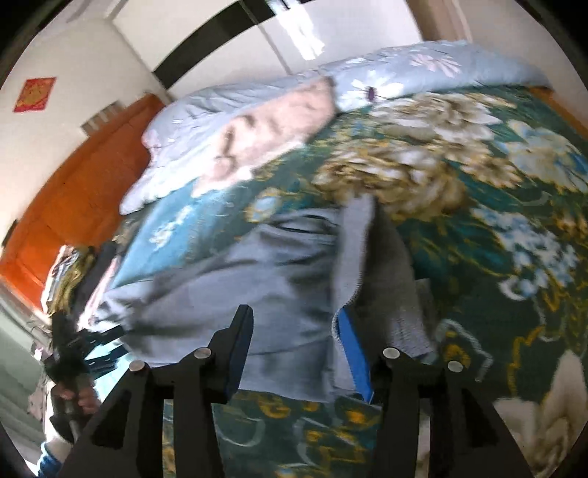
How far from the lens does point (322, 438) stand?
0.129 metres

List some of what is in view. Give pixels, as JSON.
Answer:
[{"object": "light blue quilt", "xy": [257, 99]}]

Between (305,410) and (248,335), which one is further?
(305,410)

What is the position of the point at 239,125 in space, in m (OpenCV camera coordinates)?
(-0.158, -0.369, 0.568)

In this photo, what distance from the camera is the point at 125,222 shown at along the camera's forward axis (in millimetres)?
1012

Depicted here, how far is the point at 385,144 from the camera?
12.12 inches

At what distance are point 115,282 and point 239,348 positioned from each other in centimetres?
77.6

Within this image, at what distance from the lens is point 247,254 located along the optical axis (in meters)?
0.241

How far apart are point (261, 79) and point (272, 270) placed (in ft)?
5.936

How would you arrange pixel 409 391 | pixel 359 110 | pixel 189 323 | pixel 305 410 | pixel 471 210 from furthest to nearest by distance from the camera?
pixel 359 110 > pixel 189 323 > pixel 471 210 > pixel 305 410 > pixel 409 391

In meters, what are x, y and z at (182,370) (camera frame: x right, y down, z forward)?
(-0.039, 0.042, 0.065)

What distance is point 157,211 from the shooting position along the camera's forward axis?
0.756m

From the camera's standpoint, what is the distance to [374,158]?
29.9cm

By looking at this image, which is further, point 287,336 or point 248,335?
point 287,336

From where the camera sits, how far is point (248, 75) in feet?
4.426

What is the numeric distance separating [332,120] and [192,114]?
34.01 inches

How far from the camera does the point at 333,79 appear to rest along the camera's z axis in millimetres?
507

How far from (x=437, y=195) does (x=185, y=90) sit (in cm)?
218.8
